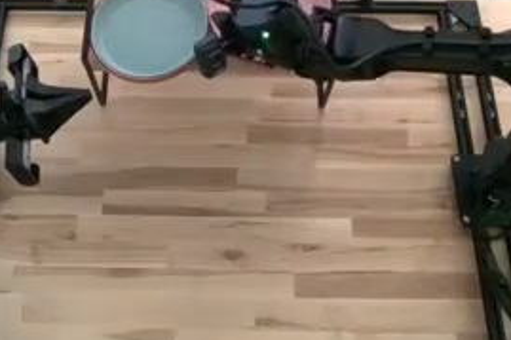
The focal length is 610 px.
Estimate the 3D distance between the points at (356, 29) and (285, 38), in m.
0.09
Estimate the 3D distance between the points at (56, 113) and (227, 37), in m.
0.26
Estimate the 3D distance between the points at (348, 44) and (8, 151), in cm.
40.9
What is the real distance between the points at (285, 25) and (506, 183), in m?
0.46
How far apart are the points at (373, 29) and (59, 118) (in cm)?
39.0
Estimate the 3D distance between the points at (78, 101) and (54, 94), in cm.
3.1
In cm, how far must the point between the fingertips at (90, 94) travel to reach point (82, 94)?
1.0
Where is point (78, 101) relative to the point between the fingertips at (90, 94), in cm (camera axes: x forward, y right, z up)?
-0.6, -1.2, -0.9
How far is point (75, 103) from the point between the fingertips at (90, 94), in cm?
2.1
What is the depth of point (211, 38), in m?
0.81
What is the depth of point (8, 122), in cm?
69.7
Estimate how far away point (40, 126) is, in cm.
70.8
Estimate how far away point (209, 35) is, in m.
0.81
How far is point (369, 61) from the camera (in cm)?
71.4
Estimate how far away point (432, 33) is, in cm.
70.6
